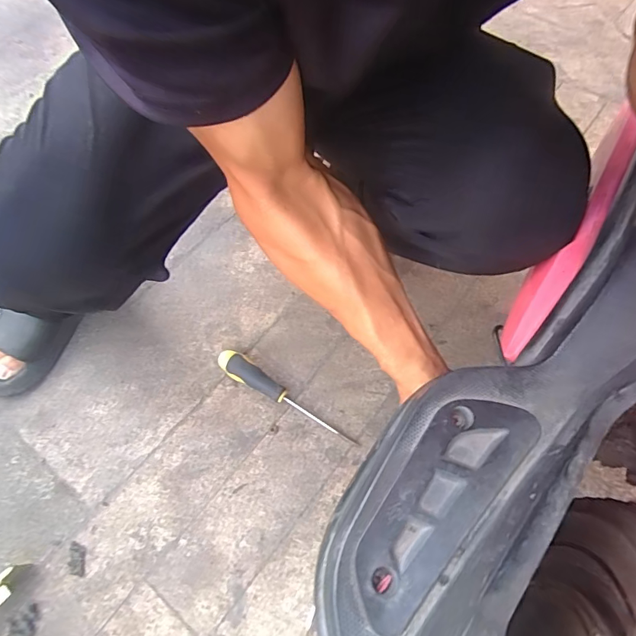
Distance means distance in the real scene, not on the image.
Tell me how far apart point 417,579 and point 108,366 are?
1.777 feet

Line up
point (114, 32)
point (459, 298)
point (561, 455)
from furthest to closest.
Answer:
point (459, 298) > point (561, 455) > point (114, 32)

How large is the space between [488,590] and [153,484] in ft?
1.52

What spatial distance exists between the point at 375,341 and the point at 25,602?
49.4cm

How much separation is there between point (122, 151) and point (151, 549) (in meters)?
0.45

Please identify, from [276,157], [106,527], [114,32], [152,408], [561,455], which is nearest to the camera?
[114,32]

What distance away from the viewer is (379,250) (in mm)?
360

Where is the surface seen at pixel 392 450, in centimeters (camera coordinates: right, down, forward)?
(4.2, 7.4, 23.9)

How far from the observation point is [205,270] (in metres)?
0.69

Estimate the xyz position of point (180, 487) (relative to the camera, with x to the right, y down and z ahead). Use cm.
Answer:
(-17.4, 21.6, 54.2)

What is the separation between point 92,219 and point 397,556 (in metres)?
0.28

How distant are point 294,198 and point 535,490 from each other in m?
0.24

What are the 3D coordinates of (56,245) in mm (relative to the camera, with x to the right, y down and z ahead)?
(-170, -47, 278)

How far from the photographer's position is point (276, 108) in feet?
0.81

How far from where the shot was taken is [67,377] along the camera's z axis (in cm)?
60.6

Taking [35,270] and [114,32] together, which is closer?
[114,32]

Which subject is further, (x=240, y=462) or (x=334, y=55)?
(x=240, y=462)

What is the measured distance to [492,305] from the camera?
66.7 cm

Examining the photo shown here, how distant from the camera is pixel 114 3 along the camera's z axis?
17.2 cm

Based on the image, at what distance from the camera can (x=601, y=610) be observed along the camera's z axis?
0.25 meters

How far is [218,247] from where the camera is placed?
2.358ft

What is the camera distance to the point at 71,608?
478 millimetres

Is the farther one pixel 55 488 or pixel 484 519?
pixel 55 488
